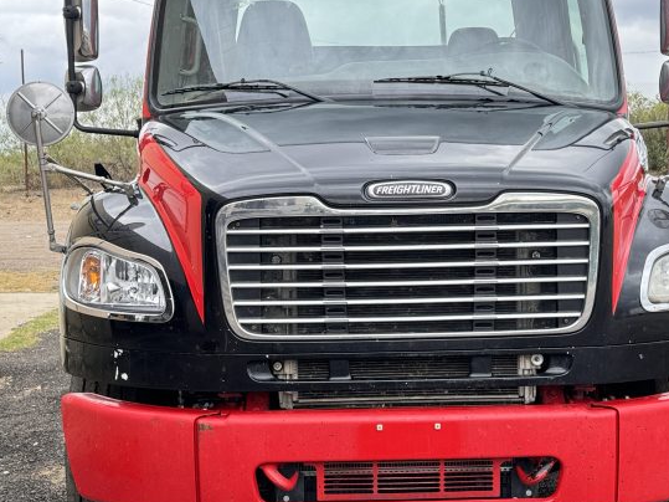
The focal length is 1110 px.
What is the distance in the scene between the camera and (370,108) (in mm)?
4252

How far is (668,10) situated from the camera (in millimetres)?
4896

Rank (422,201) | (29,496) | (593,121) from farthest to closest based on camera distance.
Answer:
(29,496)
(593,121)
(422,201)

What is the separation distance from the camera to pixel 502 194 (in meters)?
3.42

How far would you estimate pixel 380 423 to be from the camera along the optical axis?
3358 mm

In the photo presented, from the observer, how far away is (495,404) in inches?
141

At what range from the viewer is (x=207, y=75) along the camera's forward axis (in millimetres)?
4698

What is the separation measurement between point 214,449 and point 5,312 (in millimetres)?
7724

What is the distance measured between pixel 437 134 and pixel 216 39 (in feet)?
4.49

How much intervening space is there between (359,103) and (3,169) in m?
32.7

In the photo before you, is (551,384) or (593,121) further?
(593,121)

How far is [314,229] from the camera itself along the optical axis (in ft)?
11.2

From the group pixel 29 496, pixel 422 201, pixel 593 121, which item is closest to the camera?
pixel 422 201

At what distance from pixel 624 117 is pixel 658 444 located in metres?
1.63

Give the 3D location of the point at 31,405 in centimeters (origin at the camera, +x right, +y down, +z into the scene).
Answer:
(-187, 95, 697)

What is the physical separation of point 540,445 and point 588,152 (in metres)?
1.03

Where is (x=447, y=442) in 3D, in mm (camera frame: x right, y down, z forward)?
(344, 584, 3377)

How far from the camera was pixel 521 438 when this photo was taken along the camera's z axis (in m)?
3.38

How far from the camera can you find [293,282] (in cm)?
346

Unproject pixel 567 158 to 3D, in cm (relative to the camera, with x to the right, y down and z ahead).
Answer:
(78, -31, 366)

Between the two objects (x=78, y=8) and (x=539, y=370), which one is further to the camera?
(x=78, y=8)

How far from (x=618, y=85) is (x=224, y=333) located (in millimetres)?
2193

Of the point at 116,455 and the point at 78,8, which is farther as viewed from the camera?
the point at 78,8
